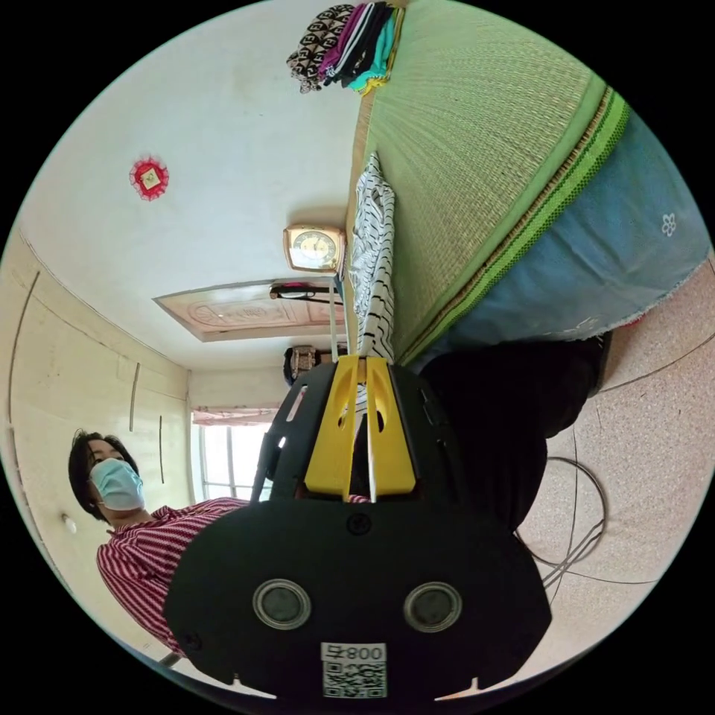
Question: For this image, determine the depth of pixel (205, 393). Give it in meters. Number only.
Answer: 2.70

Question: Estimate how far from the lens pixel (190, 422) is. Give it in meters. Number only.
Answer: 2.55

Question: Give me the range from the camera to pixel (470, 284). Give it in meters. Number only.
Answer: 0.15

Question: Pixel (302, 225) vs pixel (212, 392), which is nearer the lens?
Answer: pixel (302, 225)

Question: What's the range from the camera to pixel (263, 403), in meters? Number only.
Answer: 2.78

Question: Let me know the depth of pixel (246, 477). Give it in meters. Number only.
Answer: 2.65

